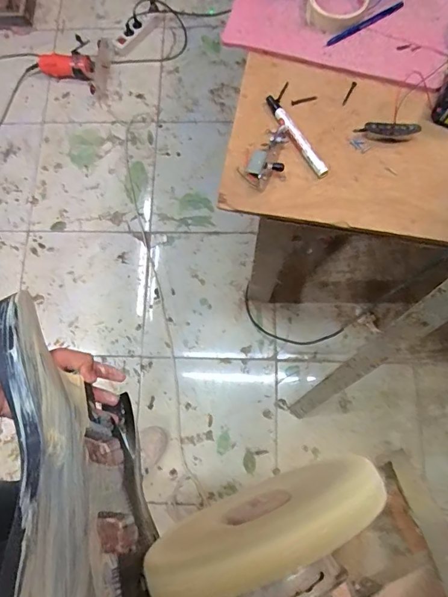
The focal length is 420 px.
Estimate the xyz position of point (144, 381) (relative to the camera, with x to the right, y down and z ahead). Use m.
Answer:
(-0.235, 0.245, 1.229)

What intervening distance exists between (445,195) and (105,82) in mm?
1310

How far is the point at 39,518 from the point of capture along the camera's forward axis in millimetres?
340

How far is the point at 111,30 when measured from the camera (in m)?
1.47

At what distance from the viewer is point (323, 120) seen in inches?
23.69

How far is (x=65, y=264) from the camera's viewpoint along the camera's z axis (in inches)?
52.19

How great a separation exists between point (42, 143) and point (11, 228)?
12.50 inches

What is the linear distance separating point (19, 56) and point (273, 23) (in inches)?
49.80

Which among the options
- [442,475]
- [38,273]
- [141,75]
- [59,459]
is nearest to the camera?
[59,459]

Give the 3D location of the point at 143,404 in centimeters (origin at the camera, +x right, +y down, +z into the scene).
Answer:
(-23.2, 30.7, 120.7)

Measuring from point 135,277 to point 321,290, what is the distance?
1.895 feet

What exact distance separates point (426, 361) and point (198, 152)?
95.1cm

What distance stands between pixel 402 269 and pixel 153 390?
32.41 inches

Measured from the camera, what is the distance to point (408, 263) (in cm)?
124.2

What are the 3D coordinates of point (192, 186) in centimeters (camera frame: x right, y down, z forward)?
(-10.3, -37.2, 138.2)

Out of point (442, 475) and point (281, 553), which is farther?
point (442, 475)

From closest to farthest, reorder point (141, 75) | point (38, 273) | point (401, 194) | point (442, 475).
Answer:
point (401, 194)
point (442, 475)
point (38, 273)
point (141, 75)

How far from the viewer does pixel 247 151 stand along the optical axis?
0.60 m

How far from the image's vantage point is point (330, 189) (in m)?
0.57

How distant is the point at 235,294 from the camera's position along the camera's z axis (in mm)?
1262

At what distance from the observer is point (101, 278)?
1.32 meters

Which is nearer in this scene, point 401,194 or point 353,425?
point 401,194

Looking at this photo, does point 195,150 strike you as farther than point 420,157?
Yes
